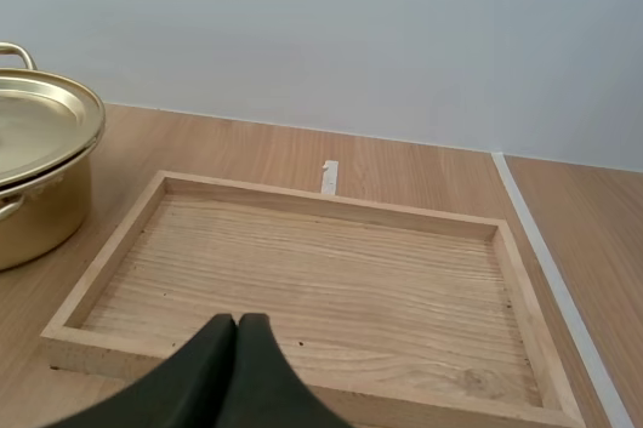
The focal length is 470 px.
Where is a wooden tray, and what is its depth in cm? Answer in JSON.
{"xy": [404, 309], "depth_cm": 28.2}
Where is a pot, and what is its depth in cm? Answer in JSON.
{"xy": [0, 142], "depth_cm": 27.8}
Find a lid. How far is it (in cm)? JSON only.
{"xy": [29, 119], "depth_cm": 30.4}
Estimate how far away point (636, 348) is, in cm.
28.2
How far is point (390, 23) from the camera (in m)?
0.41
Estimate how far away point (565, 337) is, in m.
0.28
